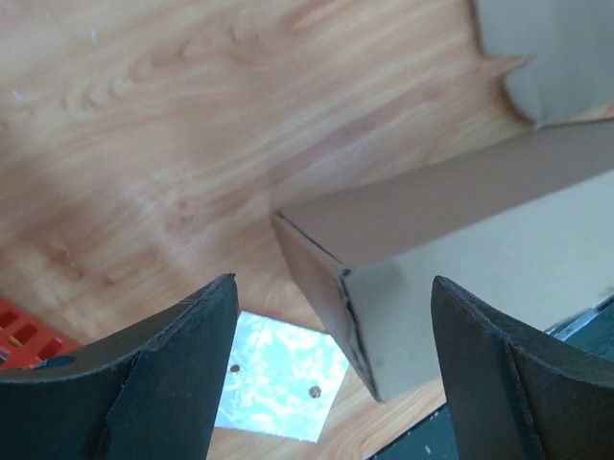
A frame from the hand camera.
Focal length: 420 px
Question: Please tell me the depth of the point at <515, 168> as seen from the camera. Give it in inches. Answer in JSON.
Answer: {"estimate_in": 9.7}

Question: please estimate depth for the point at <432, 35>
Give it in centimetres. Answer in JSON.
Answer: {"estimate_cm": 34.4}

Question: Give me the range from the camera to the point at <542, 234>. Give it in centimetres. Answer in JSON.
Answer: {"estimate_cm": 17.5}

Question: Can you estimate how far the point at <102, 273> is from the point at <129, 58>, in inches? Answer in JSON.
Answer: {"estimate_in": 6.1}

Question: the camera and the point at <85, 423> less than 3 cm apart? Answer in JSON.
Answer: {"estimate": false}

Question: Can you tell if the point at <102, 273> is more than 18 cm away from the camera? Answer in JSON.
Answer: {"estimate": true}

